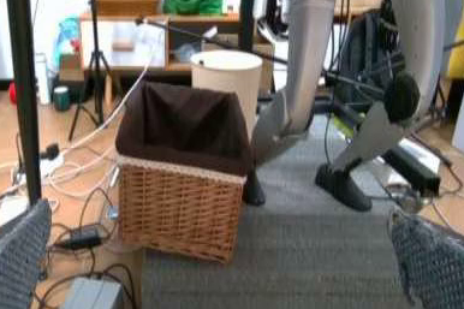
wondering how long the wicker basket at 176,208 is
Give it in mm.
Answer: 286 millimeters
how far away is the wicker basket at 176,208 from the camera in this shot
Give it in mm.
Answer: 937 millimeters
